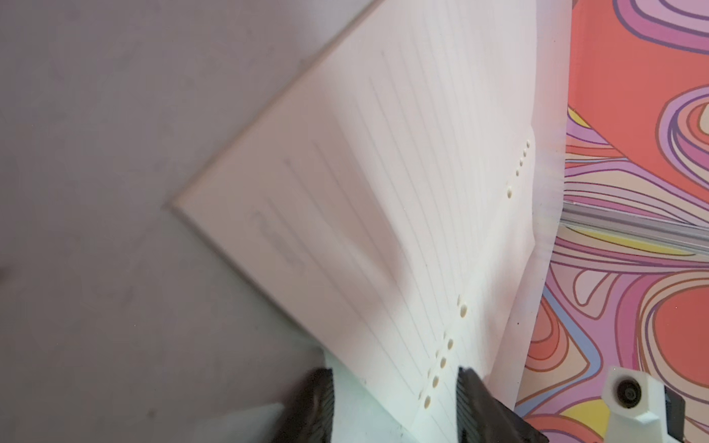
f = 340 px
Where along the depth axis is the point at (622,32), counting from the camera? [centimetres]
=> Approximately 34.3 cm.
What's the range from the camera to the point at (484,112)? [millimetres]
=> Approximately 155 mm.
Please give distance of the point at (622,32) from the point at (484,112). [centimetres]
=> Approximately 34.3 cm.
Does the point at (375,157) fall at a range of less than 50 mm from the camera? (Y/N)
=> N.
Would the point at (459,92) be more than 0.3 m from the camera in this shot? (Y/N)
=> N.
